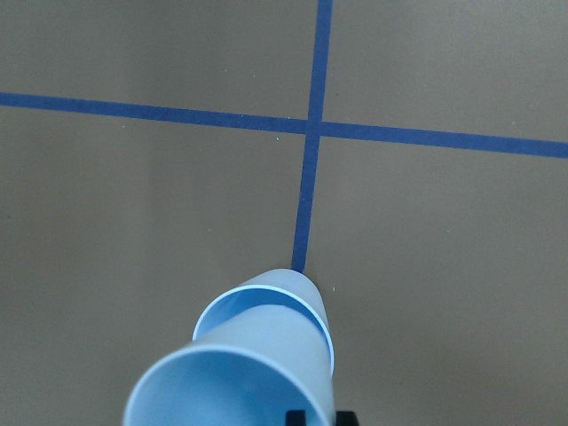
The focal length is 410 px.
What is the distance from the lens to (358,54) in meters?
0.274

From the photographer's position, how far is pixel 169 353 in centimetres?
31.4

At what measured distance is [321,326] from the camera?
0.240 m

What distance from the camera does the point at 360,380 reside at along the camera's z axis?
0.294 metres

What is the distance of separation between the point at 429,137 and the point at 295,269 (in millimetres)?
128

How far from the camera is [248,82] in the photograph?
287 millimetres

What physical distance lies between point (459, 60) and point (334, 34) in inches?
3.29

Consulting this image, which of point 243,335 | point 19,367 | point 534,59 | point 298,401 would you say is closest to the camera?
point 243,335

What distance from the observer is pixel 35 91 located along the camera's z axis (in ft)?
1.019

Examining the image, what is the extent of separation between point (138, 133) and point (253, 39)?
108mm

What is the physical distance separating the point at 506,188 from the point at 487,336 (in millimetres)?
101

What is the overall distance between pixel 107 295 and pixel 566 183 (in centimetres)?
33.4

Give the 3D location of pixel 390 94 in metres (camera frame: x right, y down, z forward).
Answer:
(0.071, -0.078, 0.274)

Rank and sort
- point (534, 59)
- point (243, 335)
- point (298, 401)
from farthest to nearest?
point (534, 59), point (298, 401), point (243, 335)

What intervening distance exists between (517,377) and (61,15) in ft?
1.364

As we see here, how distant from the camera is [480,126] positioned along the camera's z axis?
0.877 feet

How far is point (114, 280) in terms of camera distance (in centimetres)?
31.5

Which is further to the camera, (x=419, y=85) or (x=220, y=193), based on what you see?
(x=220, y=193)

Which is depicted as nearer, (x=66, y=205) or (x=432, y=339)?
(x=432, y=339)

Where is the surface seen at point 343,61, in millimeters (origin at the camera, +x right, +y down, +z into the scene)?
(40, -101, 276)

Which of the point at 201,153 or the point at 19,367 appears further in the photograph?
the point at 19,367

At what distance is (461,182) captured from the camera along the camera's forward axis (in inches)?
10.71

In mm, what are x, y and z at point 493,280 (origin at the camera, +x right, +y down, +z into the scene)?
(141, 47, 275)
